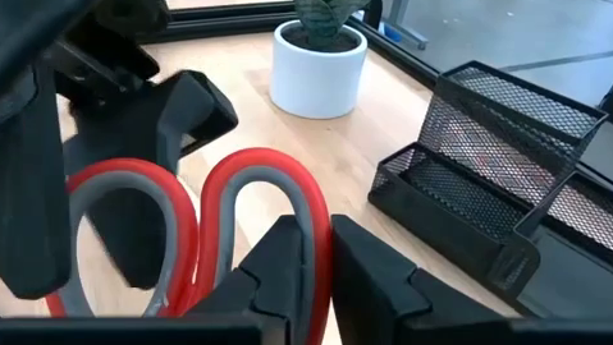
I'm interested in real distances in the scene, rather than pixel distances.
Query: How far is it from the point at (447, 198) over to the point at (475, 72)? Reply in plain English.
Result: The distance separating the point at (447, 198) and the point at (475, 72) is roughly 4.1 inches.
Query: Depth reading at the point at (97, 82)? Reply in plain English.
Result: The camera's distance to the point at (97, 82) comes out to 5.6 inches.
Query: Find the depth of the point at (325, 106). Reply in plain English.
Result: Relative to the camera, the point at (325, 106) sits at a depth of 16.8 inches.
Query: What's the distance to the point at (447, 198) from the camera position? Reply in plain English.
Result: The depth of the point at (447, 198) is 13.6 inches.
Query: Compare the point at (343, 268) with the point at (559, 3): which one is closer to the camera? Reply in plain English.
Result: Of the point at (343, 268) and the point at (559, 3), nearest the camera position is the point at (343, 268).
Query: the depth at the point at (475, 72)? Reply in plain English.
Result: The camera's distance to the point at (475, 72) comes out to 13.3 inches.
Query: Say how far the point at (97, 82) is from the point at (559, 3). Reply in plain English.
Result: The Euclidean distance from the point at (97, 82) to the point at (559, 3) measures 193.4 inches.
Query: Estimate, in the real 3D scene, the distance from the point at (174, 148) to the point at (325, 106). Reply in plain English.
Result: The segment joining the point at (174, 148) and the point at (325, 106) has a length of 11.7 inches.
